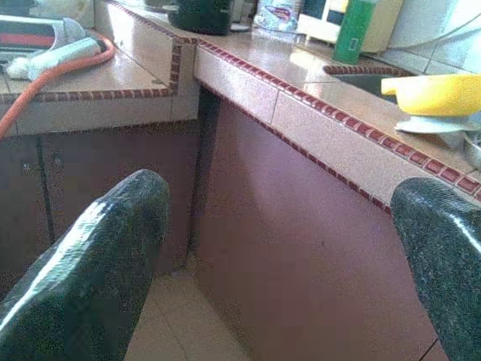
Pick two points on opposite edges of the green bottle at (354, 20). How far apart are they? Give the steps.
Physical span ≈ 5.5 cm
Edges: (344, 17), (368, 25)
Span in the image = √((368 - 344)² + (25 - 17)²) = 25 px
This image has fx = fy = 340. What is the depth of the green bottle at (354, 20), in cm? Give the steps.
Distance from the camera = focal length · physical span / span in the image = 340 · 5.5 / 25 = 74.8 cm
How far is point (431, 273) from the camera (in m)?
0.080
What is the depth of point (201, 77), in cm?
68.6
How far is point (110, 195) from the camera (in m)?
0.079
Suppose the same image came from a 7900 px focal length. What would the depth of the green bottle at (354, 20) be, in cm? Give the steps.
Distance from the camera = focal length · physical span / span in the image = 7900 · 5.5 / 25 = 1738.0 cm
